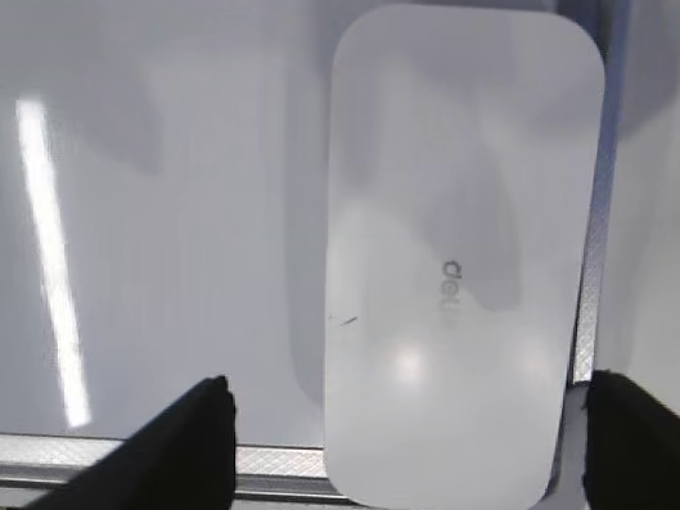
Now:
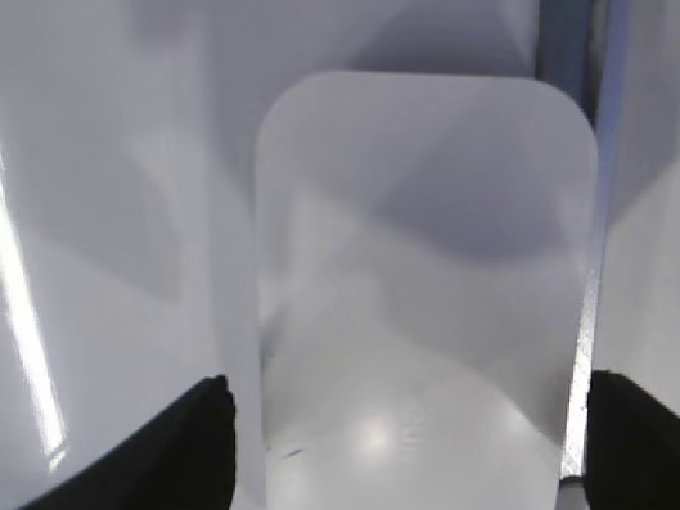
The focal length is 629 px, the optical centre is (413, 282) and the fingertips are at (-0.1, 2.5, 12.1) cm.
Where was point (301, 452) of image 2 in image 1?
[355, 321]
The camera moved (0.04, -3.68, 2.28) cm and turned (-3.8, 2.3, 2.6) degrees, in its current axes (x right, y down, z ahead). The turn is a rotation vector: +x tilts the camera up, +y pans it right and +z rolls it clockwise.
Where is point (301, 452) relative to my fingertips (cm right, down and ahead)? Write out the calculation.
In image 1: (355, 321)
Lens distortion: small
Without the rotation = (355, 321) rotated by (3.8, -2.3, -2.6) degrees = (330, 282)
Shift in y = 282 − 452 = -170 px
Pixels from centre = 282 − 282 = 0 px
Depth = (focal length × move down − pixels from centre × move ahead) / shift = (629 × (-3.68) − 0 × 2.28) / (-170) = (-2314.72 − 0) / (-170) = -2314.72 / (-170) = 13.6 cm
Right of the camera = (x − centre x) × depth / focal length = (301 − 413) × 13.6 / 629 = -2.4 cm
Down from the camera = (y − centre y) × depth / focal length = (452 − 282) × 13.6 / 629 = 3.7 cm
From the fingertips = (right, down, depth) − fingertips = (-2.4, 3.7, 13.6) − (-0.1, 2.5, 12.1) = (-2.3, 1.2, 1.5) cm
Would the fingertips close on that exact spot? maybe
